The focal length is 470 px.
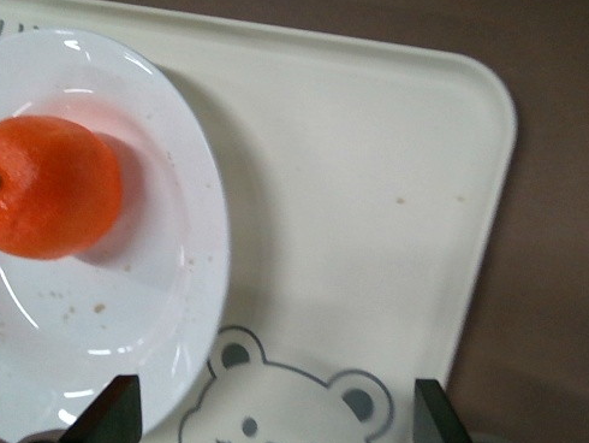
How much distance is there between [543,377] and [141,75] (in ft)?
0.798

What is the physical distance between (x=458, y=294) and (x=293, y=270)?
82mm

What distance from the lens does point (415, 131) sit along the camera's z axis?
0.718ft

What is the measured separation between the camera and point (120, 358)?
278mm

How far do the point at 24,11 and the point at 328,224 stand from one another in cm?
24.2

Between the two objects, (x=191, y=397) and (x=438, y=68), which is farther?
(x=191, y=397)

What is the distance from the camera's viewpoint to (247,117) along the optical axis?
0.249m

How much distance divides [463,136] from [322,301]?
0.105 metres

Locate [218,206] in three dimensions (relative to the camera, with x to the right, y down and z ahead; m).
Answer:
(-0.038, -0.007, 0.234)

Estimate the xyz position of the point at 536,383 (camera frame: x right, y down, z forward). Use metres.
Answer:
(0.109, 0.073, 0.204)

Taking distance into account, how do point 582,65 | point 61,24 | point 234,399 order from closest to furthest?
point 582,65 → point 234,399 → point 61,24

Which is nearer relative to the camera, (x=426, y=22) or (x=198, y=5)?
(x=426, y=22)

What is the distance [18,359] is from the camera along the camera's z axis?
1.003 ft

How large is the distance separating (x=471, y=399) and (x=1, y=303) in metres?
0.292

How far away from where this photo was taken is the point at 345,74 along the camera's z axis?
0.230 metres

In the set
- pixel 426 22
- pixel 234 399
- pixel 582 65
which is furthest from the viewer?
pixel 234 399

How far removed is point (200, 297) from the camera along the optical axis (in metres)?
0.242

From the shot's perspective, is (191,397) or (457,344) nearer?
(457,344)

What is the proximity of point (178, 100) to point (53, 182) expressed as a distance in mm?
70

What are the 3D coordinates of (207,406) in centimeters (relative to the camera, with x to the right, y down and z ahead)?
(-4.8, 10.2, 25.9)

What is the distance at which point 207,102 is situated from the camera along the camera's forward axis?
25.7 centimetres

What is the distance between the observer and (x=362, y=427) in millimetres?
229

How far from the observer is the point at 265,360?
247mm
